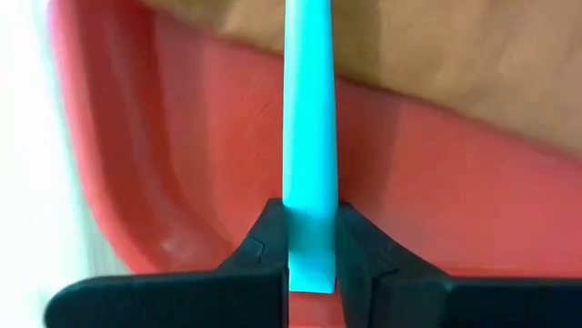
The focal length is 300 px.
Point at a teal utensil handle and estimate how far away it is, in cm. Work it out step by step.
Location: (310, 153)
Edges: (283, 146), (336, 146)
Size in the image = 336 - 283 = 53 px
Real size ≈ 1.7 cm
Distance = focal length * real size / size in the image = 300 * 1.7 / 53 = 9.6 cm
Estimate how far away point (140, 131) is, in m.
0.10
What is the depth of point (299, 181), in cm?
9.3
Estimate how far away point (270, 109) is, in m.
0.10
